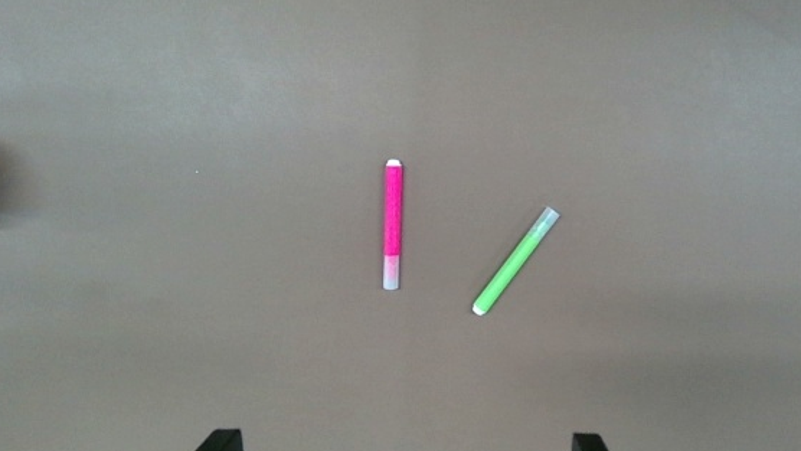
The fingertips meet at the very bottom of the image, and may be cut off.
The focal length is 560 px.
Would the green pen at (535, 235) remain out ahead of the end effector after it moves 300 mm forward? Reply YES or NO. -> YES
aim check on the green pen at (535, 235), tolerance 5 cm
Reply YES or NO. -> NO
